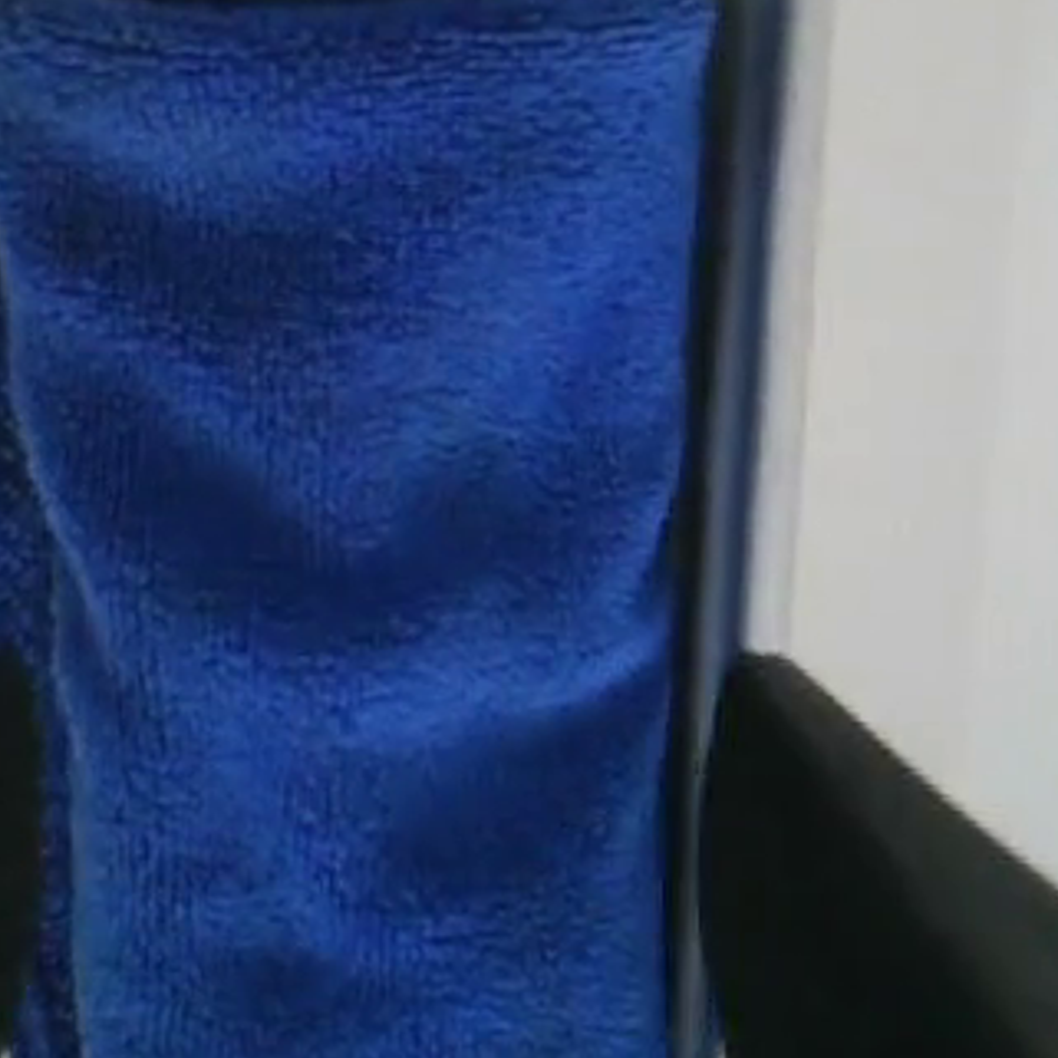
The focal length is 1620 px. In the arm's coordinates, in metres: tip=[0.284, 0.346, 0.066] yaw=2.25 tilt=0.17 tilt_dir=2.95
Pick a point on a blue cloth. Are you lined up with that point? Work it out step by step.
Blue cloth: pixel (304, 159)
Where the gripper would land: (337, 604)
Gap right in the picture ~ -0.004 m
Gap up in the picture ~ 0.042 m
Picture right, in the arm's axes = (cos(yaw), sin(yaw)) = (cos(2.25), sin(2.25)) = (-0.628, 0.778)
Picture up, in the arm's axes = (-sin(yaw), cos(yaw)) = (-0.778, -0.628)
Move = gap right * picture right + gap up * picture up = -0.004 * (-0.628, 0.778) + 0.042 * (-0.778, -0.628) = (-0.030, -0.029) m
Target = tip + move = (0.284, 0.346) + (-0.030, -0.029) = (0.254, 0.317) m
Distance to move = sqrt((-0.030)**2 + (-0.029)**2) = 0.042 m
Lined up (within 0.02 m)? 0.042 >= 0.02, so no
